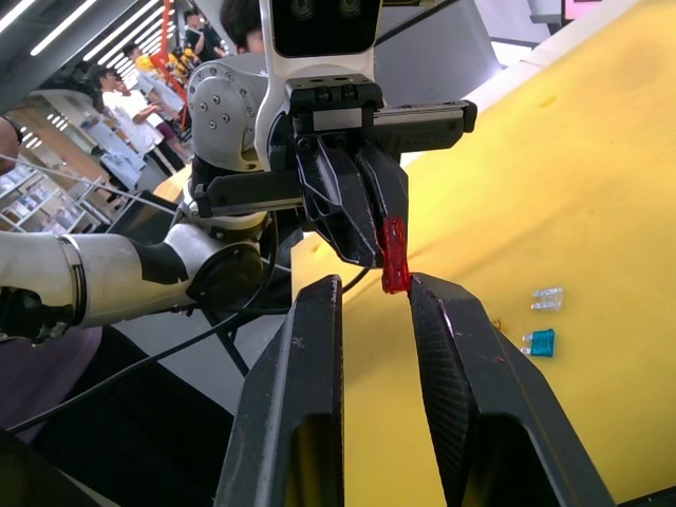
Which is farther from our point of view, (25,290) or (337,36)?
(25,290)

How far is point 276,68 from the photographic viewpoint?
16.5 centimetres

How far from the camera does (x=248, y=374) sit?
6.5 cm

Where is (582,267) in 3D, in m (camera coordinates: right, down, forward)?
(0.160, 0.010, 0.271)

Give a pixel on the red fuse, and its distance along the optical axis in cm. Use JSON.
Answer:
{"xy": [395, 257], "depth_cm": 9.7}

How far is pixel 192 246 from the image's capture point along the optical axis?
330mm

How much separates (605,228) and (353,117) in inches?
8.59

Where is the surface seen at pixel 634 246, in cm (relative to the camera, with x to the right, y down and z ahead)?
(18.6, -0.4, 25.8)

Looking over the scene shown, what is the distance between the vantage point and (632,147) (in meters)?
0.32

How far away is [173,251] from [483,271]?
24.6 cm

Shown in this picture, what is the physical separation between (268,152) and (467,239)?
0.23 metres

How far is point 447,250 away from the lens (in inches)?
14.32

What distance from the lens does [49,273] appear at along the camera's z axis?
258 millimetres

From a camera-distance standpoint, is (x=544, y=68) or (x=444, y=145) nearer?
(x=444, y=145)

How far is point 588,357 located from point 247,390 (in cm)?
22.8

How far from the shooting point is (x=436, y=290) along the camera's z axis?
0.08m

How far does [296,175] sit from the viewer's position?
0.552 ft

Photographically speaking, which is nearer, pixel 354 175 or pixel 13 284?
pixel 354 175
